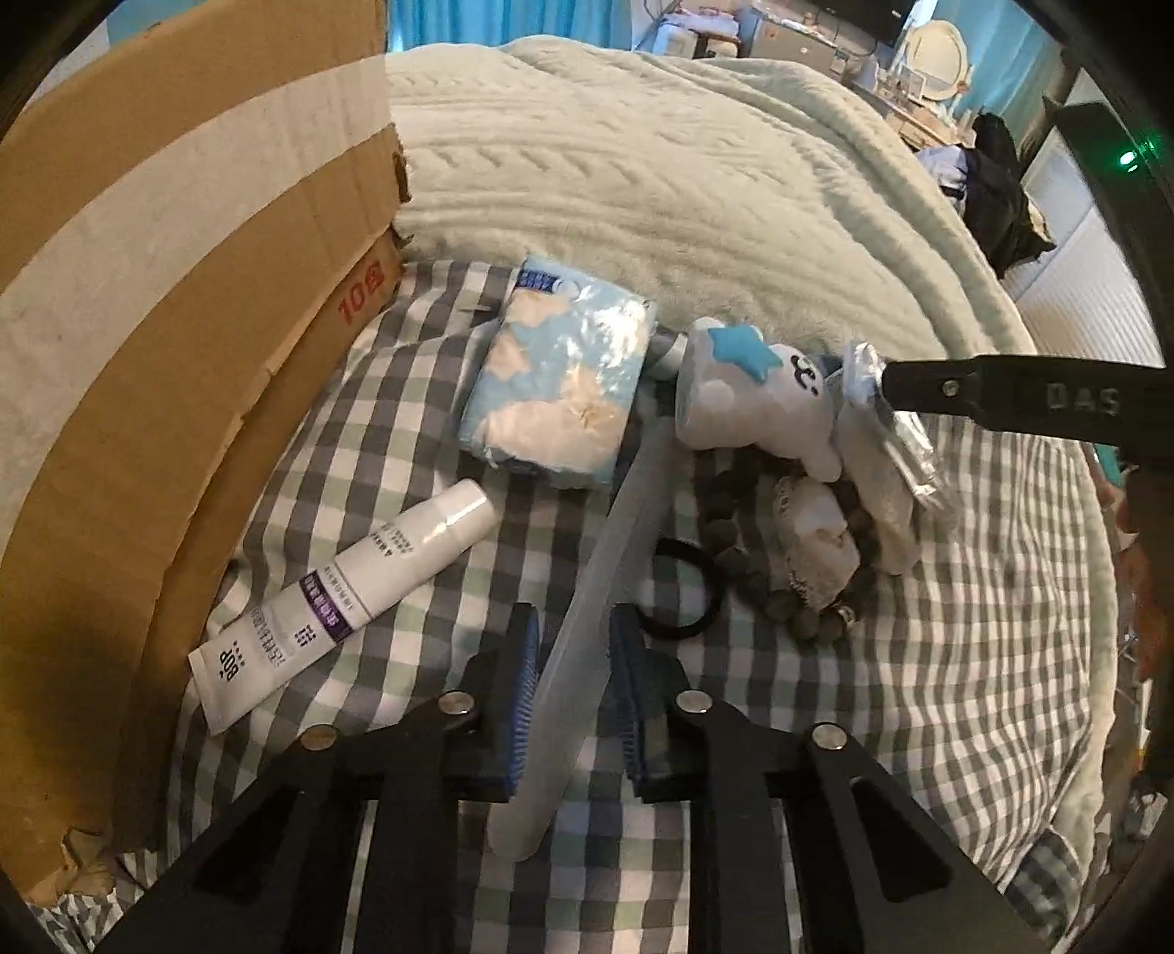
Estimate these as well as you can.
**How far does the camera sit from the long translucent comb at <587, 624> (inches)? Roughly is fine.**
About 5 in.

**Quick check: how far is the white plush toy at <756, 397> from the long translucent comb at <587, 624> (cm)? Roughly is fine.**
About 9 cm.

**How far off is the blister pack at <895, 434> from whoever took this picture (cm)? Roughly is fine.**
About 13 cm.

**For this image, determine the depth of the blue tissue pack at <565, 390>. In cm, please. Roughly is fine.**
About 14 cm.

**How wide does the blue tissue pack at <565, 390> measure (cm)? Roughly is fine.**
About 5 cm.

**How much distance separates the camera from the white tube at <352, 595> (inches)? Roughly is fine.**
About 5 in.

